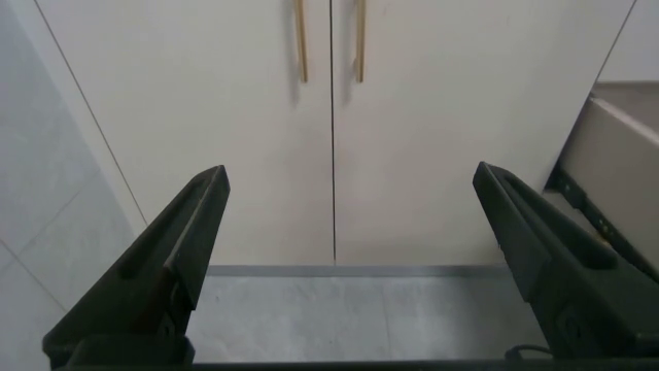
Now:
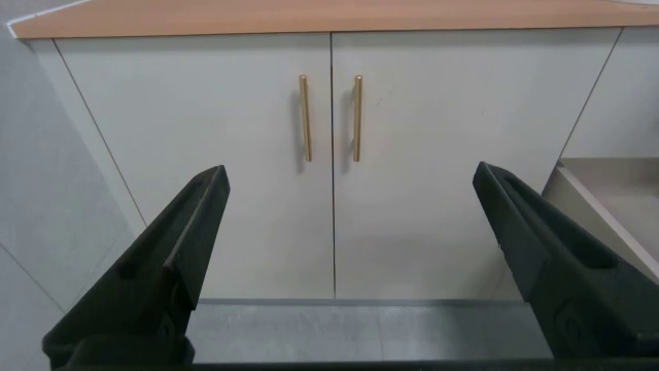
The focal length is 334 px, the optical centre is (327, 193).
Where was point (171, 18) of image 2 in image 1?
out of view
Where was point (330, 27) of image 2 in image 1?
out of view
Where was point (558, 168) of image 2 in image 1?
[592, 99]
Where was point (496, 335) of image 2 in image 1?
[513, 307]
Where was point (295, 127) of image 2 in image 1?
[288, 42]
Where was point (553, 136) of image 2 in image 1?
[587, 55]
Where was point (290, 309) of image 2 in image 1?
[286, 281]
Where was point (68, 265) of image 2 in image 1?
[23, 203]
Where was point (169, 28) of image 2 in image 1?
out of view
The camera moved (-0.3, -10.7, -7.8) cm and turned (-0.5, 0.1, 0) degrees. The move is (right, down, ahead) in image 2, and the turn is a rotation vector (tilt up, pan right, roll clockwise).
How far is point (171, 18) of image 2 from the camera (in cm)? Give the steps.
Match in image 1: out of view, so can't triangulate
Depth by eye ~ 44.8 cm
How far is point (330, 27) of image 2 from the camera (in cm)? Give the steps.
Match in image 1: out of view, so can't triangulate
Depth by eye ~ 43.4 cm
